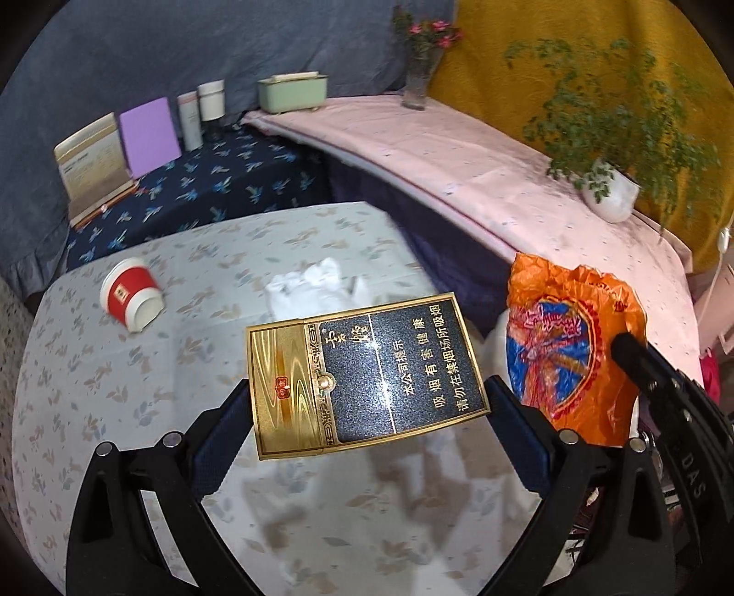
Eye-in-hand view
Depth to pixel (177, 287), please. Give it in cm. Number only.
29.6
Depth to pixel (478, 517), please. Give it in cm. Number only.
17.1
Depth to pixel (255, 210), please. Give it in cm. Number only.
64.3
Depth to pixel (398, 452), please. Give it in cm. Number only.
21.0
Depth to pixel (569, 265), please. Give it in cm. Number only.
34.2
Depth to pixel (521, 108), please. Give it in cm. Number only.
71.5
